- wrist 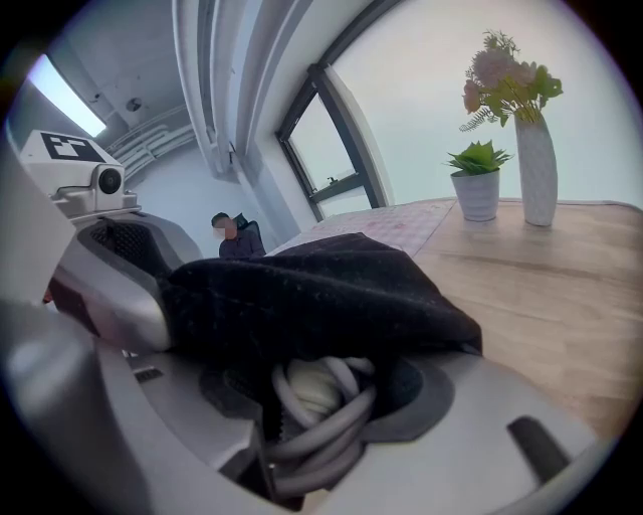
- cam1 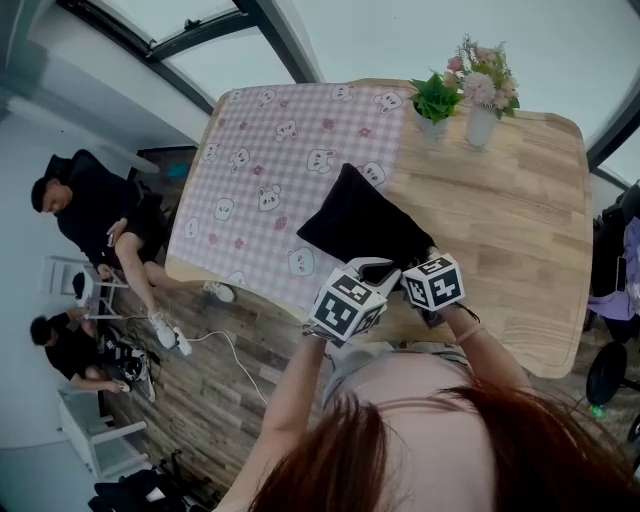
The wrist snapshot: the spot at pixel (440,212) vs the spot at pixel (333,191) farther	The spot at pixel (333,191)
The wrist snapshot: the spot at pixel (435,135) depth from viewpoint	554 mm
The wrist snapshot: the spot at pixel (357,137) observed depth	846 mm
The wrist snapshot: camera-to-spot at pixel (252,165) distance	1840 mm
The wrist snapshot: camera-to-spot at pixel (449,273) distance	181 mm
